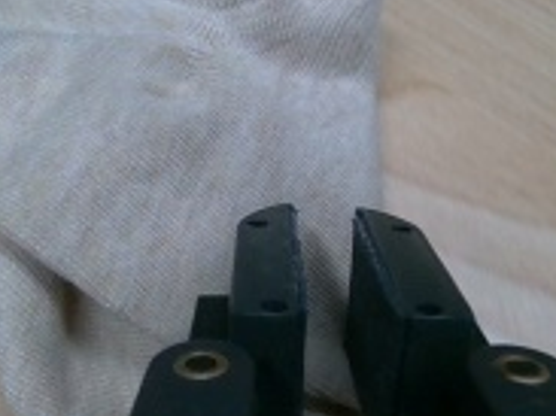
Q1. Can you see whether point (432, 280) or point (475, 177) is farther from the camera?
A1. Point (475, 177).

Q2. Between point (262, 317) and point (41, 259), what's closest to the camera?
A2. Point (262, 317).

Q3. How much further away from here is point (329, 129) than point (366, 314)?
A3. Roughly 0.029 meters.

